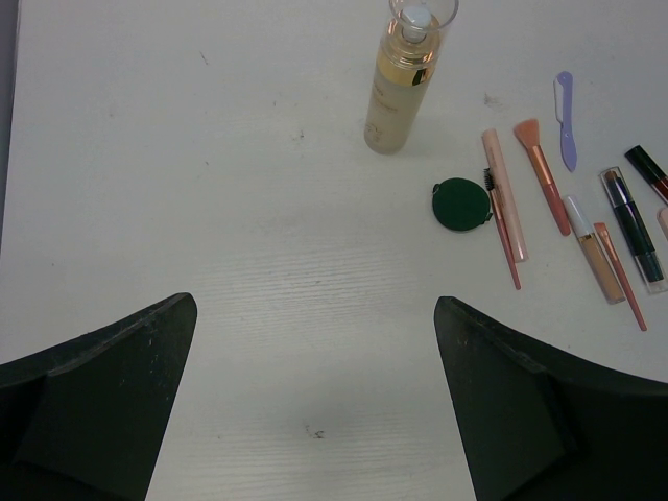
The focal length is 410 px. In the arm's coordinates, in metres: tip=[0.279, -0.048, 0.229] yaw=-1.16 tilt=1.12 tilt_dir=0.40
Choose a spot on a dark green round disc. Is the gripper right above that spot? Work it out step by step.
Dark green round disc: at (460, 203)
Where the gripper would land: (319, 334)
Gap right in the picture: about 0.129 m
Gap up in the picture: about 0.119 m
Picture right, in the arm's axes = (cos(yaw), sin(yaw)) = (cos(-1.16), sin(-1.16)) = (0.399, -0.917)
Picture up, in the arm's axes = (-sin(yaw), cos(yaw)) = (0.917, 0.399)
Move = gap right * picture right + gap up * picture up = 0.129 * (0.399, -0.917) + 0.119 * (0.917, 0.399) = (0.161, -0.071) m
Goal = tip + move = (0.279, -0.048) + (0.161, -0.071) = (0.440, -0.119) m
Distance to move = sqrt(0.161^2 + (-0.071)^2) = 0.176 m
Lined up (within 0.02 m)? 0.176 >= 0.02, so no
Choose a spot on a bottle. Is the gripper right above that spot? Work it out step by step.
Bottle: at (411, 41)
Where the gripper would land: (319, 334)
Gap right in the picture: about 0.057 m
Gap up in the picture: about 0.173 m
Picture right, in the arm's axes = (cos(yaw), sin(yaw)) = (cos(-1.16), sin(-1.16)) = (0.399, -0.917)
Picture up, in the arm's axes = (-sin(yaw), cos(yaw)) = (0.917, 0.399)
Move = gap right * picture right + gap up * picture up = 0.057 * (0.399, -0.917) + 0.173 * (0.917, 0.399) = (0.181, 0.017) m
Goal = tip + move = (0.279, -0.048) + (0.181, 0.017) = (0.460, -0.031) m
Distance to move = sqrt(0.181^2 + 0.017^2) = 0.182 m
Lined up (within 0.02 m)? 0.182 >= 0.02, so no
